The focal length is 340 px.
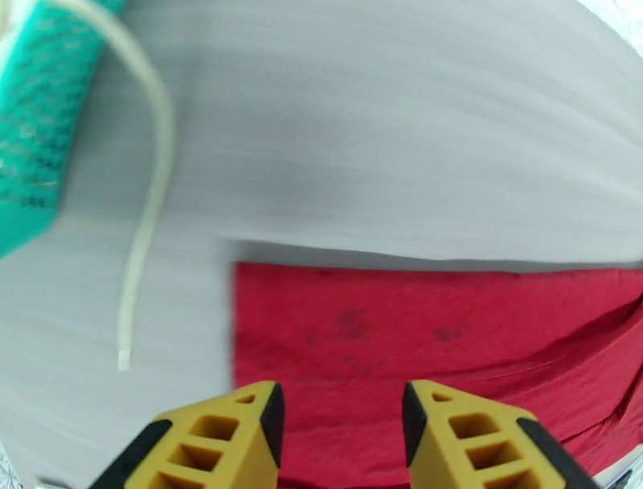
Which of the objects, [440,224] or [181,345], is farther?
[440,224]

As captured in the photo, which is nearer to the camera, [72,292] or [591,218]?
[72,292]

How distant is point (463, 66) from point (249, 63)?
14.8 cm

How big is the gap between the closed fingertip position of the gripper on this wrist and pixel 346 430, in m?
0.116

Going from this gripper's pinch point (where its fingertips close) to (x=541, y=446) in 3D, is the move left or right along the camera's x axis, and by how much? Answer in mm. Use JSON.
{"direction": "right", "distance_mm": 41}

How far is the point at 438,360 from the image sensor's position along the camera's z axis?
0.638 ft

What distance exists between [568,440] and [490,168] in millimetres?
292

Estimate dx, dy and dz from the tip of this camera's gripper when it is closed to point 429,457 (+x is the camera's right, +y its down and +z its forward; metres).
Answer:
(0.020, 0.000, -0.029)

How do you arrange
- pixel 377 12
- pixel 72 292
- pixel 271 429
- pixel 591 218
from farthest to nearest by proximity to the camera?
pixel 591 218, pixel 377 12, pixel 72 292, pixel 271 429

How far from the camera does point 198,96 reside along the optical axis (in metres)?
0.171

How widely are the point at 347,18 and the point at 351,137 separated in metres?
0.089

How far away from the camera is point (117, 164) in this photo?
0.530 feet

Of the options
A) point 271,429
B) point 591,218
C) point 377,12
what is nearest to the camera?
point 271,429

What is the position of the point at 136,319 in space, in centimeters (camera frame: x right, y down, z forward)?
(-11.0, 4.5, 16.3)

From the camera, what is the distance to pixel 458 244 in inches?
7.85

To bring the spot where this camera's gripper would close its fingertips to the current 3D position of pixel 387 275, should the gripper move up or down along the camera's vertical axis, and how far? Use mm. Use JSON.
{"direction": "up", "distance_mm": 29}

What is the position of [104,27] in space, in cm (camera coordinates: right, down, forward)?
(-14.7, -13.8, 14.1)

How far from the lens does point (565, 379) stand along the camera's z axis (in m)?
0.219

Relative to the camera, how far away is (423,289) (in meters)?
0.193

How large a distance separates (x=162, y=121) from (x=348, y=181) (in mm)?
114

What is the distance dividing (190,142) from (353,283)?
120mm

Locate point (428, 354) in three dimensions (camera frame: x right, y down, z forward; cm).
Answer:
(6.0, 7.0, 19.3)

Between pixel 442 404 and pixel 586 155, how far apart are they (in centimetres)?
28.6

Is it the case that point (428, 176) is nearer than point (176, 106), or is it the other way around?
point (176, 106)

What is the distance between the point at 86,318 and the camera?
0.156m

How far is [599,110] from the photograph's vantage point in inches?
9.48

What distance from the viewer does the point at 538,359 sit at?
0.689 ft
